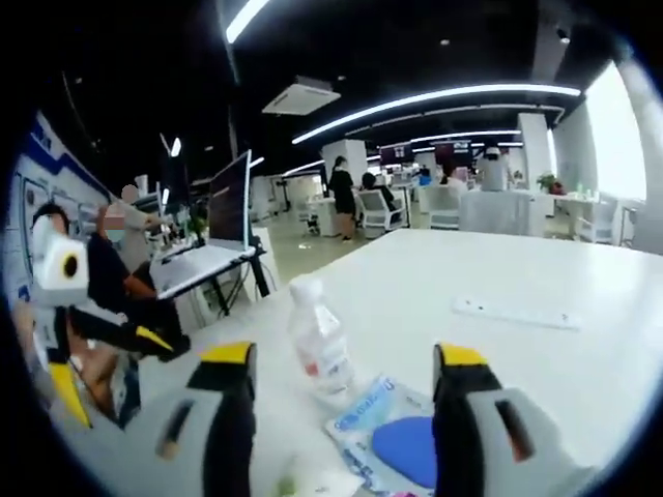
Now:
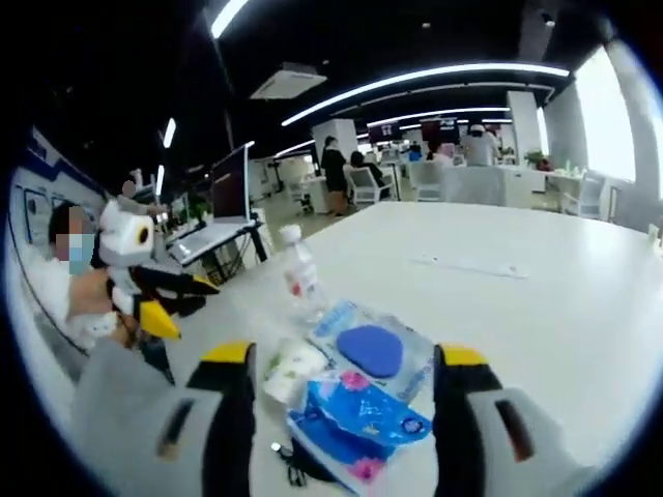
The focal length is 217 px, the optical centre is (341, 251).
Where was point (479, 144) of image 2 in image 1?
[494, 168]
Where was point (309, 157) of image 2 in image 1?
[318, 178]
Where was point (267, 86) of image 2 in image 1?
[280, 100]
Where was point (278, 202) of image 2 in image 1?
[284, 222]
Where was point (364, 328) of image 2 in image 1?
[409, 421]
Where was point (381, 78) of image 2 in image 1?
[396, 98]
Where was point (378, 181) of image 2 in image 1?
[389, 205]
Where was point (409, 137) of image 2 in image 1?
[420, 160]
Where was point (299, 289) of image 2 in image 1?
[317, 370]
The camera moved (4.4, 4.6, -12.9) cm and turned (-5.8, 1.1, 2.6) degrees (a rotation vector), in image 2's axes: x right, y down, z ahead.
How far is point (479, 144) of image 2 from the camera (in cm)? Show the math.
In image 1: (494, 168)
Lens distortion: too large to triangulate
Depth by eye ≈ 191.8 cm
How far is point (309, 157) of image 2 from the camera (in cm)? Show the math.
In image 1: (318, 178)
Lens distortion: too large to triangulate
Depth by eye ≈ 573.7 cm
